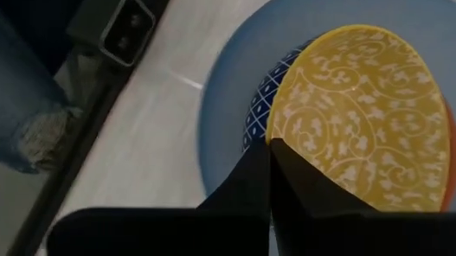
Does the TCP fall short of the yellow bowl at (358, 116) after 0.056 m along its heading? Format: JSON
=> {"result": false}
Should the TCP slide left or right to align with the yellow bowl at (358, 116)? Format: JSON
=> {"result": "right"}
